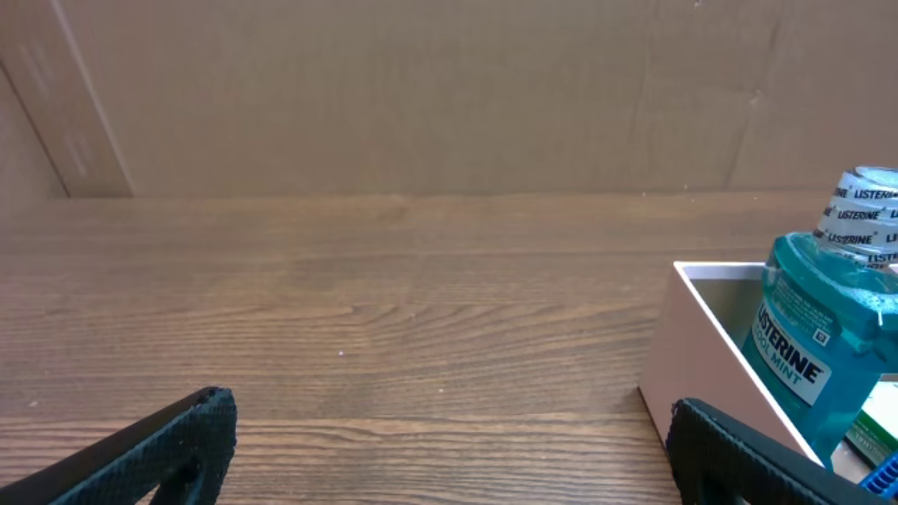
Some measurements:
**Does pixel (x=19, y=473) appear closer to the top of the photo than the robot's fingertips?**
No.

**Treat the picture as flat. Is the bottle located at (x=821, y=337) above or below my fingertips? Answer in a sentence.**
The bottle located at (x=821, y=337) appears above the fingertips in the picture.

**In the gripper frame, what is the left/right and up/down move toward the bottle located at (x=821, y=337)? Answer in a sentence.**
It's 16.7cm to the right and 5.0cm down.

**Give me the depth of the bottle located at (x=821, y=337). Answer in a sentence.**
It's roughly 20.2cm from the lens.

